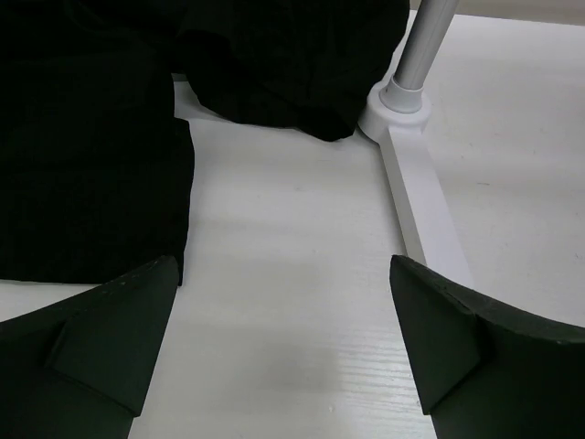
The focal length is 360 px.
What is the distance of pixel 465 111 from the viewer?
33.7cm

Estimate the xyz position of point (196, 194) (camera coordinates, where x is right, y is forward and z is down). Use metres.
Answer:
(-0.074, 0.271, -0.023)

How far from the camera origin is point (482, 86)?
1.178ft

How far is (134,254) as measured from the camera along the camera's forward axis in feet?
0.76

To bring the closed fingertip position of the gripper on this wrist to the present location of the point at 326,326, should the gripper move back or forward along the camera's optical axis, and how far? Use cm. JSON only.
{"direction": "forward", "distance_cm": 7.0}

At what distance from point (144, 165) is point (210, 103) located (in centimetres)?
9.5

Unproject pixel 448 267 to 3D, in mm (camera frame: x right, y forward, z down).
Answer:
(97, 226, 27)

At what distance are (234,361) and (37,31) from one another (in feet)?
0.93

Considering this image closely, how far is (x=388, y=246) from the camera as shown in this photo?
252 millimetres

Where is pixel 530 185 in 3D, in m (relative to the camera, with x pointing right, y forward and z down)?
(0.192, 0.289, -0.032)

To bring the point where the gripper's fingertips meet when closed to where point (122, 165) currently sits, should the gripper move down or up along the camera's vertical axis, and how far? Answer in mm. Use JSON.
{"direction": "up", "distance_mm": 58}

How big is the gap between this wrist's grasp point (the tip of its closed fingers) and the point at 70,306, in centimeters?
7.8

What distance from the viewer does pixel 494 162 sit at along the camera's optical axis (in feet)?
0.99

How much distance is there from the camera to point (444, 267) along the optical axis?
0.23 meters

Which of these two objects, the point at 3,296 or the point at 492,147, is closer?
the point at 3,296

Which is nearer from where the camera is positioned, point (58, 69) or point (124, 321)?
point (124, 321)

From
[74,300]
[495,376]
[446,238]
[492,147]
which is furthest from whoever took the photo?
[492,147]

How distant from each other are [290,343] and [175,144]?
0.16 m

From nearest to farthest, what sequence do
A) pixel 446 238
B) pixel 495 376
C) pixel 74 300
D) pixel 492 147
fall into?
pixel 495 376, pixel 74 300, pixel 446 238, pixel 492 147

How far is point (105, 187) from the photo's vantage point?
0.24 m

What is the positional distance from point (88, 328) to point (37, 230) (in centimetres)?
18.8

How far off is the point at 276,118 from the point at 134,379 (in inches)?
9.83

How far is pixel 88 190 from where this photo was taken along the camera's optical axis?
0.24 metres

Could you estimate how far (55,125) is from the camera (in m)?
0.25

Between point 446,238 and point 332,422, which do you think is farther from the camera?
point 446,238

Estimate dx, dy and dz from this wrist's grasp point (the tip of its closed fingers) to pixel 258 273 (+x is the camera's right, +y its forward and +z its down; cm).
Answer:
(-1.9, 8.7, 1.6)

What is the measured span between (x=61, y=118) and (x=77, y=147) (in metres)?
0.03
